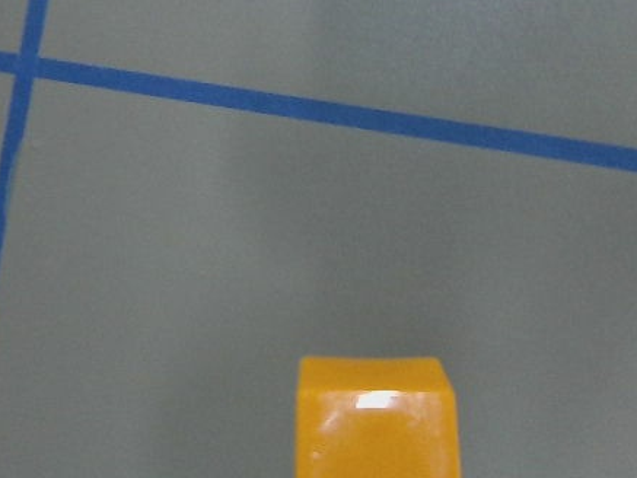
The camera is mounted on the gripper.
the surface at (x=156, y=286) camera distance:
32 cm
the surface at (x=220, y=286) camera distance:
31 cm
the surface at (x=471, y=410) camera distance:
30 cm
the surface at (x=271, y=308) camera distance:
31 cm
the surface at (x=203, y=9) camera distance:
31 cm
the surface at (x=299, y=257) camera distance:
31 cm
